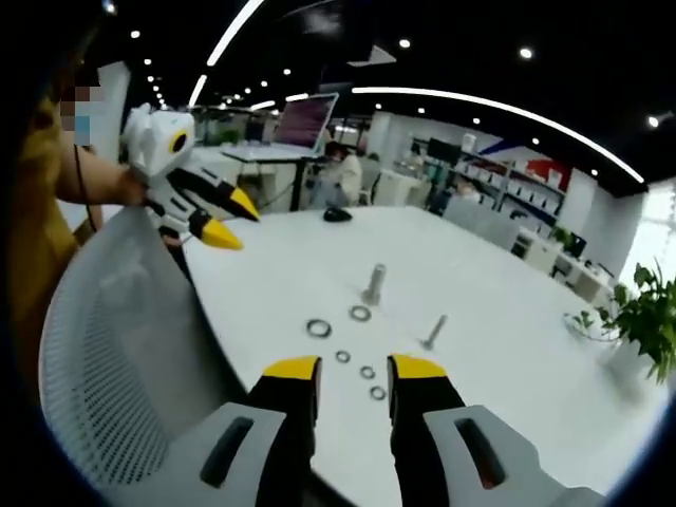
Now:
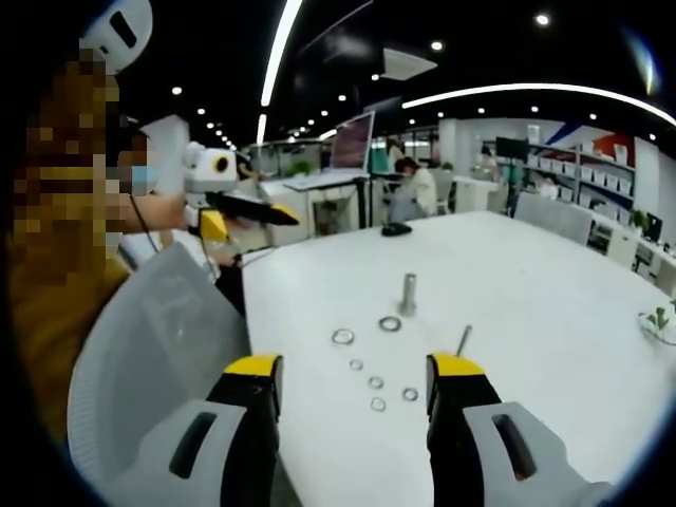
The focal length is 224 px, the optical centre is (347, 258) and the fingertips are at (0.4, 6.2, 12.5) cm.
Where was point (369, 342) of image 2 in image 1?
[346, 331]
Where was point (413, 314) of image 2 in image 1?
[378, 303]
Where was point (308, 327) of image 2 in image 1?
[279, 316]
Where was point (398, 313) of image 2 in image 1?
[364, 302]
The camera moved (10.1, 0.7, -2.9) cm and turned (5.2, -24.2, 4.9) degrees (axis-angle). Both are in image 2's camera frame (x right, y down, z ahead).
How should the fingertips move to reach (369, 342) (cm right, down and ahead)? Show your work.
In image 1: (346, 331)
Lens distortion: small
Without the rotation = (346, 331) rotated by (-5.2, 24.2, -4.9) degrees = (457, 359)
Parallax in x = 457 - 369 = 88 px
Pixels from centre = 457 - 347 = 110 px
Depth = (focal length · move right - pixels from centre · move ahead) / parallax = (224 · 10.1 - 110 · (-2.9)) / 88 = (2262.4 - (-319)) / 88 = 2581.4 / 88 = 29.3 cm
Right of the camera ≈ 3.0 cm
Down from the camera ≈ 11.7 cm
Offset = (right, down, depth) - fingertips = (3.0, 11.7, 29.3) - (0.4, 6.2, 12.5) = (2.6, 5.5, 16.8) cm
Between the fingers? no
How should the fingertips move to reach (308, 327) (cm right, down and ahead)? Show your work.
In image 1: (279, 316)
Lens distortion: small
Without the rotation = (279, 316) rotated by (-5.2, 24.2, -4.9) degrees = (381, 338)
Parallax in x = 381 - 308 = 73 px
Pixels from centre = 381 - 347 = 34 px
Depth = (focal length · move right - pixels from centre · move ahead) / parallax = (224 · 10.1 - 34 · (-2.9)) / 73 = (2262.4 - (-98.6)) / 73 = 2361 / 73 = 32.3 cm
Right of the camera ≈ -5.8 cm
Down from the camera ≈ 10.6 cm
Offset = (right, down, depth) - fingertips = (-5.8, 10.6, 32.3) - (0.4, 6.2, 12.5) = (-6.2, 4.4, 19.8) cm
Between the fingers? no
